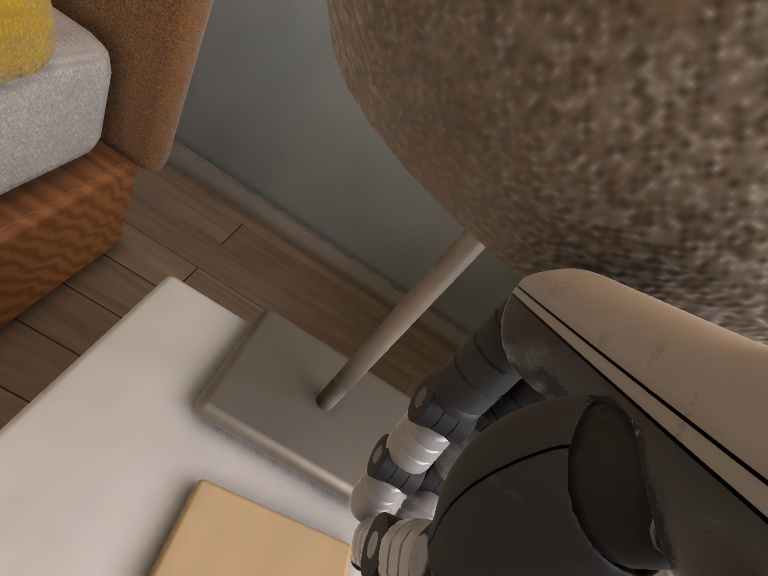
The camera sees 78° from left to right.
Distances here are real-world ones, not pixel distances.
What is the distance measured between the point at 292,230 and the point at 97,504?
1.313 meters

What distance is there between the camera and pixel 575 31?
0.133 m

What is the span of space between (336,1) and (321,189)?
4.562ft

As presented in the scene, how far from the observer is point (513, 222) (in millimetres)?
189

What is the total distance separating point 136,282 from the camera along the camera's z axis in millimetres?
1289

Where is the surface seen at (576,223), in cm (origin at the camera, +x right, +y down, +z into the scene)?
(6.7, -2.2, 16.6)

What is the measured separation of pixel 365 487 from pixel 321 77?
1.356 meters

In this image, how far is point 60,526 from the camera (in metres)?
0.411

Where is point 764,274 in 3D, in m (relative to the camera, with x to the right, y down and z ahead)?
(0.118, -0.004, 0.147)

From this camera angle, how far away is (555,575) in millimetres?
97

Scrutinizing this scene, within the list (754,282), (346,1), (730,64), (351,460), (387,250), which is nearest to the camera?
(730,64)

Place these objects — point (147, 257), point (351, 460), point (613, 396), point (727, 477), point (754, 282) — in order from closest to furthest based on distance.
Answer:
point (727, 477) → point (613, 396) → point (754, 282) → point (351, 460) → point (147, 257)

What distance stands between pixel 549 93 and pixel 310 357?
53.3 centimetres

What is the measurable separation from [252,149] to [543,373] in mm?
1577

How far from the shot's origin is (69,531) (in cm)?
41.2

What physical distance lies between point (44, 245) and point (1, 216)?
12.1 cm

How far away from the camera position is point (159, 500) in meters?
0.461

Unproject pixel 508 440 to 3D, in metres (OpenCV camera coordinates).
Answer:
(0.028, 0.034, 0.106)

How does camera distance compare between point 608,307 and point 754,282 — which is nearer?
point 608,307

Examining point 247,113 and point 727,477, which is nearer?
point 727,477

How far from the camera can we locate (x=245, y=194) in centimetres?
164.5

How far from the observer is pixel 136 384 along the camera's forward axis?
519 millimetres

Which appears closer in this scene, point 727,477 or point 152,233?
point 727,477
